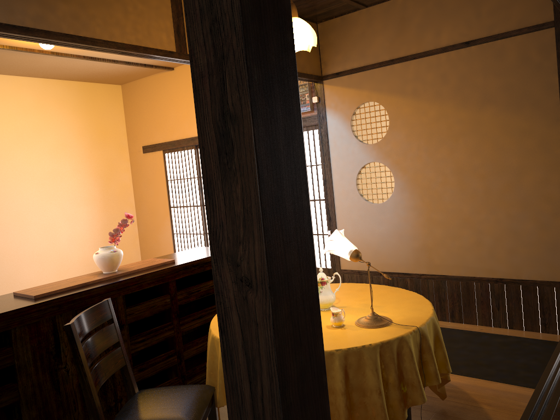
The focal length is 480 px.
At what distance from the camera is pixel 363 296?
3116 millimetres

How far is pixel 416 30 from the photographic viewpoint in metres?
4.41

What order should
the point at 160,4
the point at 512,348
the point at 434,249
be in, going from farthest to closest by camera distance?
1. the point at 434,249
2. the point at 512,348
3. the point at 160,4

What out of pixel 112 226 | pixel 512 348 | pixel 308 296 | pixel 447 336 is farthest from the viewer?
pixel 112 226

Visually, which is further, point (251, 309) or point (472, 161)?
point (472, 161)

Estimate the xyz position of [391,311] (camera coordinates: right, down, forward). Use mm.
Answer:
(630, 654, 2732)

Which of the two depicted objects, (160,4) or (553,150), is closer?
(160,4)

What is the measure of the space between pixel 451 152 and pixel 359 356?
2629mm

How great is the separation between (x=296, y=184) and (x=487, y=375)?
3261mm

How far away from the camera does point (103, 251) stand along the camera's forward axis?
316 cm

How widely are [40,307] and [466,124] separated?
11.6 ft

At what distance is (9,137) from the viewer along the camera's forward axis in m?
5.99

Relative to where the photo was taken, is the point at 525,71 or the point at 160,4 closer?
the point at 160,4

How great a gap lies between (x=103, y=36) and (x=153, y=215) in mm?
4268

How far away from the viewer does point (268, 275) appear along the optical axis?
626mm

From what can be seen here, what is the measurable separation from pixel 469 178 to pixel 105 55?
4.15 m

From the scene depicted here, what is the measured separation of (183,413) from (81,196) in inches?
201

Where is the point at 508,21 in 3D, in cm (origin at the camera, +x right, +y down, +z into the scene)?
(186, -142, 394)

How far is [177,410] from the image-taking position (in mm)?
2264

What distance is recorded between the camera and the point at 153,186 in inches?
276

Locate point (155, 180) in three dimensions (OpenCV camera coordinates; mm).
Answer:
(-1792, -227, 6981)

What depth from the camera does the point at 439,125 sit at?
4371 millimetres

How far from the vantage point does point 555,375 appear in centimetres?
232
